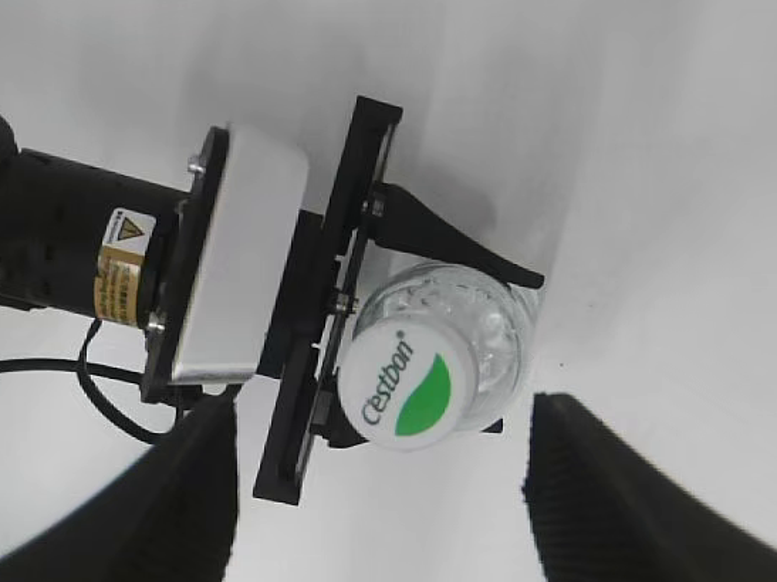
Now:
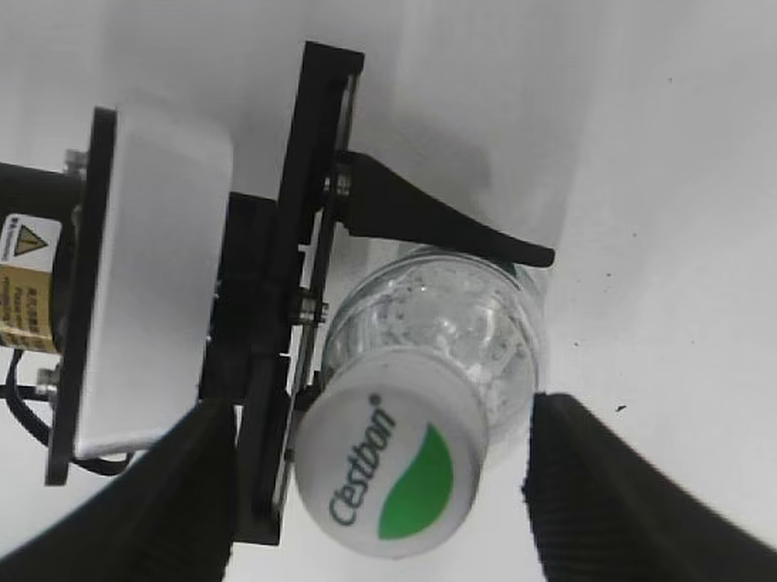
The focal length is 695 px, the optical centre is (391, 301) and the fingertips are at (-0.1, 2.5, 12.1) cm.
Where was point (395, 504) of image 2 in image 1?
[408, 410]
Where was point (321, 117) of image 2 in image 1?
[364, 155]
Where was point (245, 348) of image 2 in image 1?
[291, 328]
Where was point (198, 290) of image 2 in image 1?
[274, 266]
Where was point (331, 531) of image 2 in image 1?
[362, 430]
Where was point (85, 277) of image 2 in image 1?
[195, 245]
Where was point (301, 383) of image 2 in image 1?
[327, 371]
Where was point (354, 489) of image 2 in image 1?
[380, 398]
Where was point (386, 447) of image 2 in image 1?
[405, 368]
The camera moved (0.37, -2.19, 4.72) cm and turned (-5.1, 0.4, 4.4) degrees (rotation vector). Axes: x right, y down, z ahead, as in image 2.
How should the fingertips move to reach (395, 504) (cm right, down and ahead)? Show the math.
Same point in image 1: (408, 410)
Lens distortion: small
Corrected for the turn = (408, 410) rotated by (5.1, -0.4, -4.4) degrees = (409, 346)
Parallax in y = 346 - 504 = -158 px
Pixels from centre = 346 - 301 = 45 px
Depth = (focal length * move down - pixels from centre * move ahead) / parallax = (695 * (-2.19) - 45 * 4.72) / (-158) = (-1522.05 - 212.4) / (-158) = -1734.45 / (-158) = 11.0 cm
Right of the camera = (x - centre x) * depth / focal length = (395 - 391) * 11.0 / 695 = 0.1 cm
Down from the camera = (y - centre y) * depth / focal length = (504 - 301) * 11.0 / 695 = 3.2 cm
Offset = (right, down, depth) - fingertips = (0.1, 3.2, 11.0) - (-0.1, 2.5, 12.1) = (0.2, 0.7, -1.1) cm
If I closed now, would that point be between the fingertips? yes
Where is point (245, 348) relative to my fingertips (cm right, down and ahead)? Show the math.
Same point in image 1: (291, 328)
Lens distortion: small
Corrected for the turn = (291, 328) rotated by (5.1, -0.4, -4.4) degrees = (286, 274)
Parallax in y = 274 - 348 = -74 px
Pixels from centre = 274 - 301 = -27 px
Depth = (focal length * move down - pixels from centre * move ahead) / parallax = (695 * (-2.19) - (-27) * 4.72) / (-74) = (-1522.05 - (-127.44)) / (-74) = -1394.61 / (-74) = 18.8 cm
Right of the camera = (x - centre x) * depth / focal length = (245 - 391) * 18.8 / 695 = -3.9 cm
Down from the camera = (y - centre y) * depth / focal length = (348 - 301) * 18.8 / 695 = 1.3 cm
Offset = (right, down, depth) - fingertips = (-3.9, 1.3, 18.8) - (-0.1, 2.5, 12.1) = (-3.8, -1.2, 6.7) cm
If I closed now, would that point be between the fingertips? no
